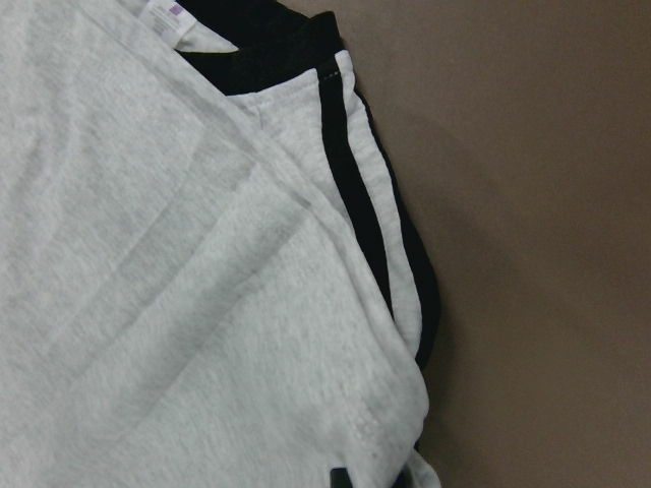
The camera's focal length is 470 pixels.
depth reading for the surface at (390, 178)	209 mm.
the surface at (11, 356) vs the surface at (453, 177) farther	The surface at (11, 356).
depth at the surface at (400, 364)	183 mm.
the surface at (491, 203)/the surface at (62, 239) closer to camera	The surface at (491, 203).
